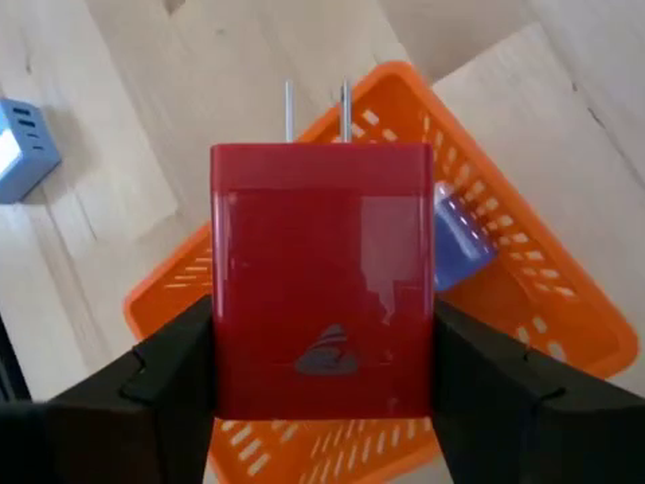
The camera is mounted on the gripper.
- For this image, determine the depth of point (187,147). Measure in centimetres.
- ~23.4 cm.
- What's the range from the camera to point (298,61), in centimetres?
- ~20.9 cm.
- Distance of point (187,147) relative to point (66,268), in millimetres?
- ~123 mm.
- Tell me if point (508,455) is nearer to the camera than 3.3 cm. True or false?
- False.
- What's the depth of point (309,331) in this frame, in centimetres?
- ~8.5 cm.
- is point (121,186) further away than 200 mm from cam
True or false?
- True.
